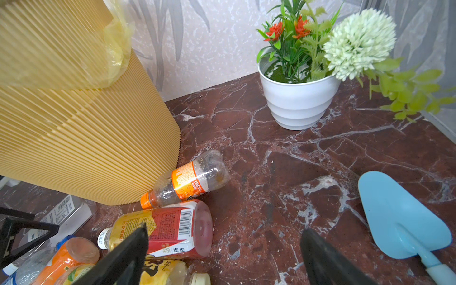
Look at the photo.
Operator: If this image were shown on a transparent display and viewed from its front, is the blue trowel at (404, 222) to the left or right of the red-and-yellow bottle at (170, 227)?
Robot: Right
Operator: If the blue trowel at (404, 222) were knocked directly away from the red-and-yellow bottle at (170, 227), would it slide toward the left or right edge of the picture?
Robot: Right
